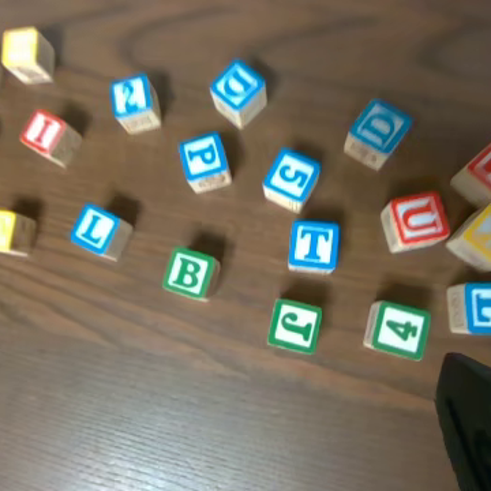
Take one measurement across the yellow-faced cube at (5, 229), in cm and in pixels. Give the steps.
Real span ~ 3.0 cm
Endpoints: (1, 251), (9, 212)
Span in pixels = sqrt((9 - 1)**2 + (251 - 212)**2) = 40 px
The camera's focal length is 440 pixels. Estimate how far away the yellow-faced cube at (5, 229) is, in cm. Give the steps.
Depth = focal length * real span / span in pixels = 440 * 3.0 / 40 = 33.0 cm
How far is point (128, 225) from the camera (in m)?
0.337
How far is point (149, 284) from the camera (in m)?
0.338
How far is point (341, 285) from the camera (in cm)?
31.1
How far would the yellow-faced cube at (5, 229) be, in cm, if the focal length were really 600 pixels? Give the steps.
Depth = focal length * real span / span in pixels = 600 * 3.0 / 40 = 45.0 cm
